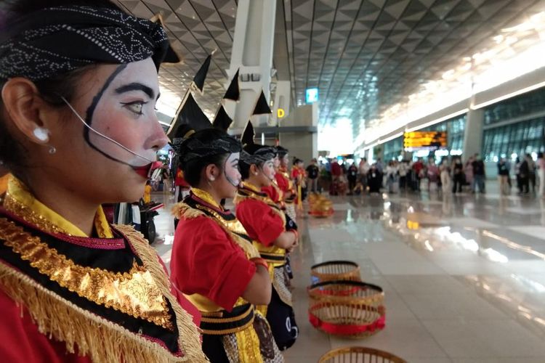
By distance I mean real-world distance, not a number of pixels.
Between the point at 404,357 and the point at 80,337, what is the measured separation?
293 cm

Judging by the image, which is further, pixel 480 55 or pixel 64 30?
pixel 480 55

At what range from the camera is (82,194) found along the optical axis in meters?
0.80

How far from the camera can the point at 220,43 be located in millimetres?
15734

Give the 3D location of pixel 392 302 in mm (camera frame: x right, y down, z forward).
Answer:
(1339, 1355, 4094)

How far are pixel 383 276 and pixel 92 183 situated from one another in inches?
187

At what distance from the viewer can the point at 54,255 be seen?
0.70 metres

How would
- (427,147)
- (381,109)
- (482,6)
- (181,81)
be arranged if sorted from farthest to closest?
1. (381,109)
2. (427,147)
3. (181,81)
4. (482,6)

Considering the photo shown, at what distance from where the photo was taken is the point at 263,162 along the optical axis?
362 cm

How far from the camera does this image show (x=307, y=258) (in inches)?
238

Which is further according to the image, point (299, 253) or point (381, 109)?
point (381, 109)

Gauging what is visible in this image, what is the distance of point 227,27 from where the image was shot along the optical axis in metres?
14.0

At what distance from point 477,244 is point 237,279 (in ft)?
21.2

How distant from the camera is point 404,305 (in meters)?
4.02

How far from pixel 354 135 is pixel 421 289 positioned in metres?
56.1

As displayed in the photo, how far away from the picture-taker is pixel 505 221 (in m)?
8.79

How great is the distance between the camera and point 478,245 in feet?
21.5

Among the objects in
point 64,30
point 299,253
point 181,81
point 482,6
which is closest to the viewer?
point 64,30

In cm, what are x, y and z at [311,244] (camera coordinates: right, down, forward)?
(75, 121, 704)

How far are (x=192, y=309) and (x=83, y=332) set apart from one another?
1.59ft

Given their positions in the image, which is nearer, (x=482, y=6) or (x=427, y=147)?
(x=482, y=6)

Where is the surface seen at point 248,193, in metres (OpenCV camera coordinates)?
(-0.20, 0.10, 2.98)

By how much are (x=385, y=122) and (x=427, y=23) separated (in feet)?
98.7
